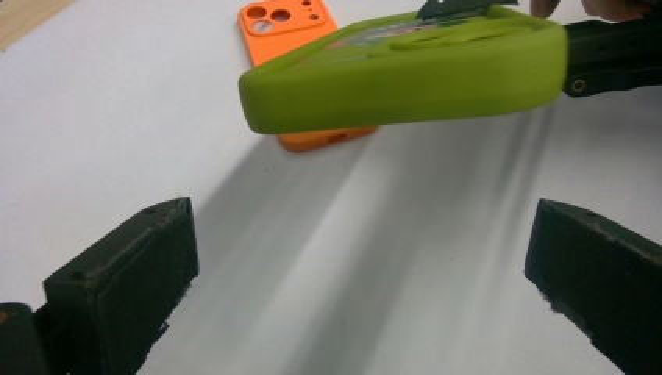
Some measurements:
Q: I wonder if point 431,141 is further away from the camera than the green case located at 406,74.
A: yes
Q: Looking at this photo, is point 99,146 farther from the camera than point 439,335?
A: yes
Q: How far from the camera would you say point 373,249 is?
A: It's roughly 7.8 inches from the lens.
